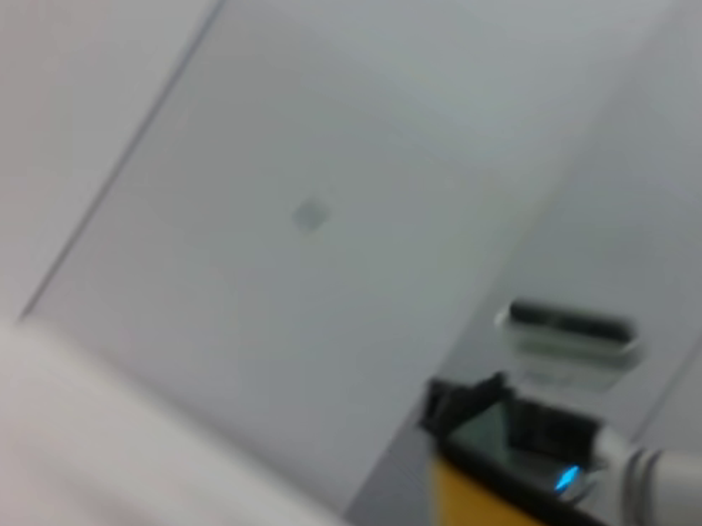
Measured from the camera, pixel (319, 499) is 87.9 cm away.
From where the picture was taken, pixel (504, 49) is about 85.9 cm away.
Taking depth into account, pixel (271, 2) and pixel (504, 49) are 23.4 cm apart.
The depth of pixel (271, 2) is 84.7 cm.
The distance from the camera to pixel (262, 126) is 85.1 cm.
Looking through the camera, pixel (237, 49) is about 84.7 cm away.
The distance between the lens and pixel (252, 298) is 86.2 cm.
